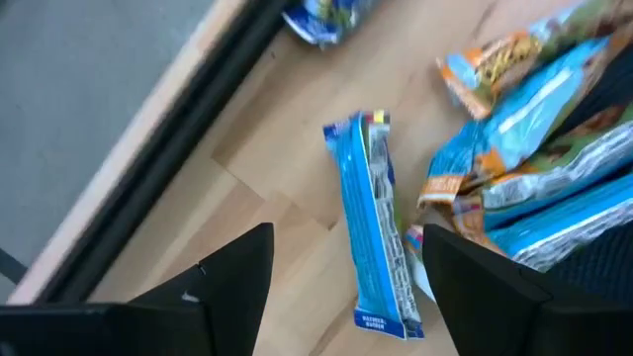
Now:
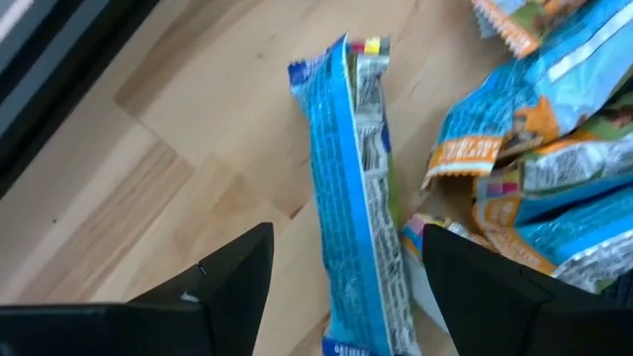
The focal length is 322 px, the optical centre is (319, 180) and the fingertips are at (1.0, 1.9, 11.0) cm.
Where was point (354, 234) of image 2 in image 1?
[371, 240]
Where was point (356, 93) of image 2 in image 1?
[369, 151]
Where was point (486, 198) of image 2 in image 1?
[461, 213]
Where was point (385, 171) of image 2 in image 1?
[390, 198]
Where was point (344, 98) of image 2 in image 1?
[361, 155]
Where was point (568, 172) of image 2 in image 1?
[511, 196]
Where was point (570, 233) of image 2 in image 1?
[519, 235]
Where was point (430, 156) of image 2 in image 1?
[421, 186]
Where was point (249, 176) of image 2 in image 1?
[300, 203]
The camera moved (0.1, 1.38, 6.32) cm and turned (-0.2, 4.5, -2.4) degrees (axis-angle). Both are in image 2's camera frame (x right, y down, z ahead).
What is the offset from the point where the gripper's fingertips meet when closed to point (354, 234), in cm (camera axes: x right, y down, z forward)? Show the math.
Same point in image 1: (371, 240)
Lens distortion: small
Without the rotation = (371, 240) rotated by (0.2, -4.5, 2.4) degrees = (343, 240)
Parallax in x = 343 − 354 = -11 px
Pixels from centre = 343 − 319 = 24 px
Depth = (focal length × move right − pixels from centre × move ahead) ÷ parallax = (322 × 0.1 − 24 × 6.32) ÷ (-11) = (32.2 − 151.68) ÷ (-11) = -119.48 ÷ (-11) = 10.9 cm
Right of the camera = (x − centre x) × depth ÷ focal length = (354 − 319) × 10.9 ÷ 322 = 1.2 cm
Down from the camera = (y − centre y) × depth ÷ focal length = (234 − 180) × 10.9 ÷ 322 = 1.8 cm
From the fingertips = (right, down, depth) − fingertips = (1.2, 1.8, 10.9) − (1.0, 1.9, 11.0) = (0.2, -0.1, -0.1) cm
If I closed now, would that point be between the fingertips? yes
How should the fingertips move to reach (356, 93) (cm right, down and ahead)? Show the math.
Same point in image 1: (369, 151)
Lens distortion: small
Without the rotation = (369, 151) rotated by (0.2, -4.5, 2.4) degrees = (345, 152)
Parallax in y = 152 − 93 = 59 px
Pixels from centre = 152 − 180 = -28 px
Depth = (focal length × move down − pixels from centre × move ahead) ÷ parallax = (322 × 1.38 − (-28) × 6.32) ÷ 59 = (444.36 − (-176.96)) ÷ 59 = 621.32 ÷ 59 = 10.5 cm
Right of the camera = (x − centre x) × depth ÷ focal length = (356 − 319) × 10.5 ÷ 322 = 1.2 cm
Down from the camera = (y − centre y) × depth ÷ focal length = (93 − 180) × 10.5 ÷ 322 = -2.8 cm
From the fingertips = (right, down, depth) − fingertips = (1.2, -2.8, 10.5) − (1.0, 1.9, 11.0) = (0.2, -4.7, -0.5) cm
If I closed now, would that point be between the fingertips? no
